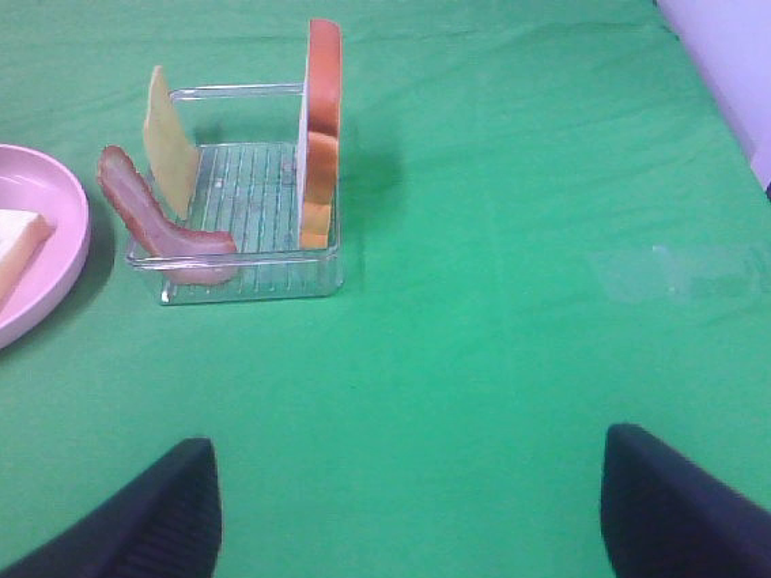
Operator: To move the cheese slice at column 19, row 230 toward the frame edge it is already nearest, should the wrist yaw right or left?
Robot: Right.
Operator: Is this statement false or true: the bacon strip at column 162, row 237 is not to the right of the cheese slice at column 19, row 230?
Robot: False.
Operator: To get the bacon strip at column 162, row 237 farther from the gripper, should someone slide it left or right in the camera image?
Robot: Left.
Operator: In a selfie-style mirrored version of this photo, is the green cloth at column 573, row 264 on the right side?
Robot: No.
